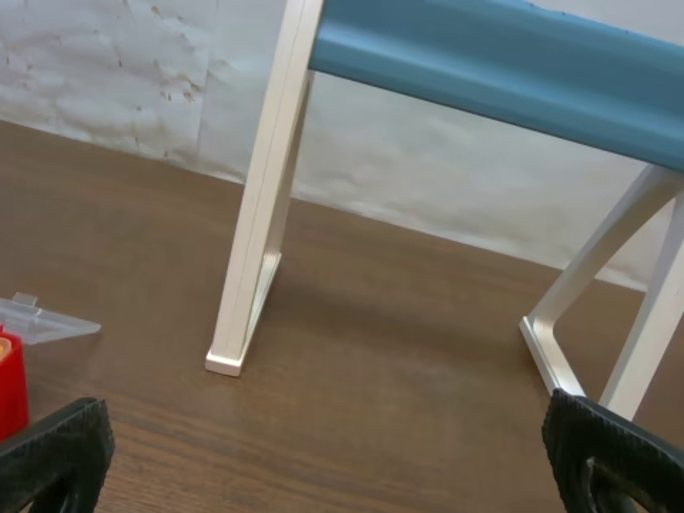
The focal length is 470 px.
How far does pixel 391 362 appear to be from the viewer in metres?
0.40

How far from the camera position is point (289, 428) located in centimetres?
31.3

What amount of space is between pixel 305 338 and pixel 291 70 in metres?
0.21

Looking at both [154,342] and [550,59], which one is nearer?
[550,59]

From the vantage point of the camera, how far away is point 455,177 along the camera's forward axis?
616mm

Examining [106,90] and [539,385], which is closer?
[539,385]

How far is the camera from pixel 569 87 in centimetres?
29.0

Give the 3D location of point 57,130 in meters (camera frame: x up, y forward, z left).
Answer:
(0.171, 0.619, 0.384)

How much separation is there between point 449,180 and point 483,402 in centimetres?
32.1

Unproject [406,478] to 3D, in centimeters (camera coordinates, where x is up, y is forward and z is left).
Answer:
(-14.4, 30.3, -4.2)

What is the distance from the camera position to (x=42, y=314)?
334mm

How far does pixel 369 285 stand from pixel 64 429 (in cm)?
42.3

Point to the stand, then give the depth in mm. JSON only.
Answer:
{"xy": [520, 86], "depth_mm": 290}

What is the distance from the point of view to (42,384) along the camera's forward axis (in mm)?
291

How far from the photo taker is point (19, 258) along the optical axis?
0.39 meters

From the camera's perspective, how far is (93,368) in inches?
12.28

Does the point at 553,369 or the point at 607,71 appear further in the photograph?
the point at 553,369

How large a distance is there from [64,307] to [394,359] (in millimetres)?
267
